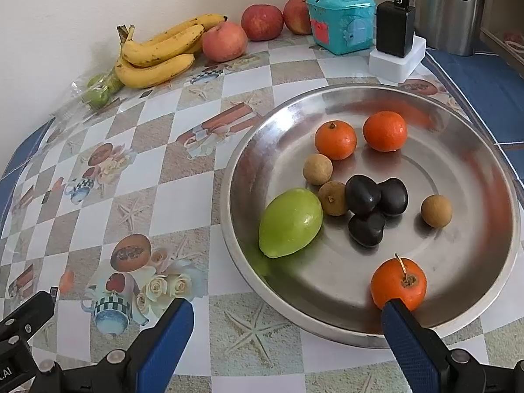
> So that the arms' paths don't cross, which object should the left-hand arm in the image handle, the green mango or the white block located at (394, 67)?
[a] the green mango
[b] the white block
[a]
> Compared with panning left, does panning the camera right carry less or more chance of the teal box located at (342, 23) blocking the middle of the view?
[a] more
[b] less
[a]
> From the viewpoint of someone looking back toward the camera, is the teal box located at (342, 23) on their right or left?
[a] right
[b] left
[b]
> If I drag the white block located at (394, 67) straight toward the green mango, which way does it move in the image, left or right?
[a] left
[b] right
[a]
